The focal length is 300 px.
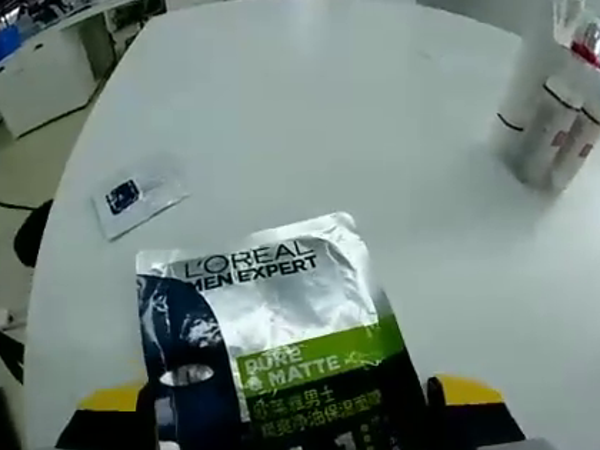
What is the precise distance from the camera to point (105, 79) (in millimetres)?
2109

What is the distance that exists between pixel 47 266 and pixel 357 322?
187 millimetres

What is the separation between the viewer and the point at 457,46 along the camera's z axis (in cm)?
45.5

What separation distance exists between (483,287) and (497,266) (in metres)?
0.02

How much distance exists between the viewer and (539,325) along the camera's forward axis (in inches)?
5.01

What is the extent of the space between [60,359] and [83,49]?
280.5cm

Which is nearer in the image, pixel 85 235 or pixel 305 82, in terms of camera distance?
pixel 85 235

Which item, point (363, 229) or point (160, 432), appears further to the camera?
point (363, 229)

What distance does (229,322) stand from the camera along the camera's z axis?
124 millimetres

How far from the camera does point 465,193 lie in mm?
188

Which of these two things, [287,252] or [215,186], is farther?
[215,186]

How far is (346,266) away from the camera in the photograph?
149mm

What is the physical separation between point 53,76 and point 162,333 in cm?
256.6

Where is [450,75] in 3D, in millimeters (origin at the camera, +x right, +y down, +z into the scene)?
(203, -205, 334)

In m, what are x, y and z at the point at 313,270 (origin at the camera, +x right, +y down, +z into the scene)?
(0.007, 0.022, 0.146)

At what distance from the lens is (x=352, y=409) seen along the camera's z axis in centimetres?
10.2

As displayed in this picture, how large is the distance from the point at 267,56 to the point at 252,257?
0.29m

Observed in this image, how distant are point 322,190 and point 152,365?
134mm

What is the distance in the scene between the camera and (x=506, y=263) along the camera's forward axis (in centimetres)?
15.3

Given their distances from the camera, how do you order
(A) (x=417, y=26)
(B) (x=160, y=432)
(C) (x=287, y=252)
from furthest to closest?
(A) (x=417, y=26) > (C) (x=287, y=252) > (B) (x=160, y=432)

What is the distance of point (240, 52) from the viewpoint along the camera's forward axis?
34.4cm

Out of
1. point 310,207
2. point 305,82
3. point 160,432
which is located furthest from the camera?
point 305,82

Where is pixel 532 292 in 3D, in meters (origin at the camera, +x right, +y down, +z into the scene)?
(0.142, 0.037, 0.141)
